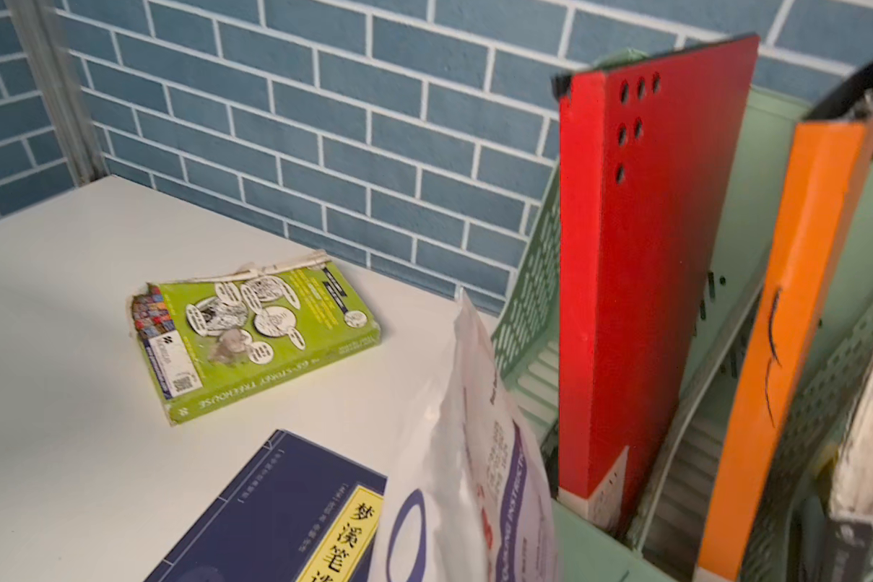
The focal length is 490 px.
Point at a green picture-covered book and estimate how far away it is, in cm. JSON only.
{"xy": [240, 331], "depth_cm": 45.4}
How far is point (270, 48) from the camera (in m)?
0.525
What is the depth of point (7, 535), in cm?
33.0
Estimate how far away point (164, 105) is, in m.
0.615
